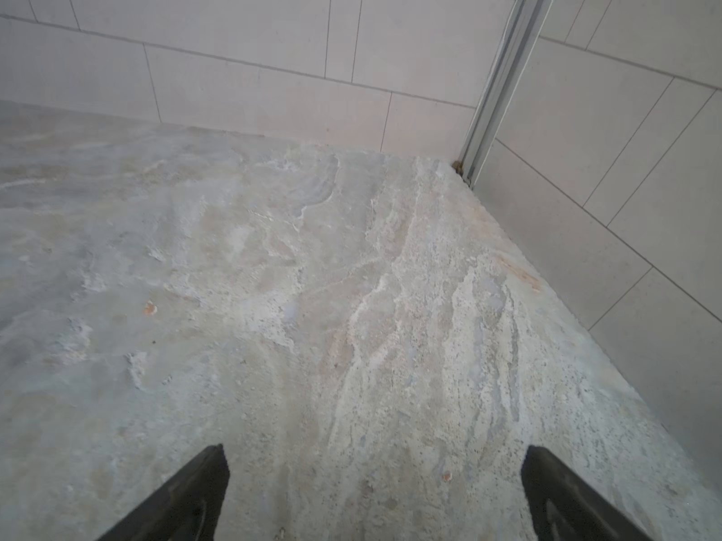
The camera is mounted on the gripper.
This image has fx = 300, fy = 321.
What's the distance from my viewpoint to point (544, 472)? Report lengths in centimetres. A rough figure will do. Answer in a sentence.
Along the camera's viewing axis, point (544, 472) is 7cm out.
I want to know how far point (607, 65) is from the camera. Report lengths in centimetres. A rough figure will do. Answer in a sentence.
The distance between the lens and point (607, 65) is 33cm.
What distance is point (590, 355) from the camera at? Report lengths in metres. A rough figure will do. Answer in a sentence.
From the lens, point (590, 355) is about 0.24m away.
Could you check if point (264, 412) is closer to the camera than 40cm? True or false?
True
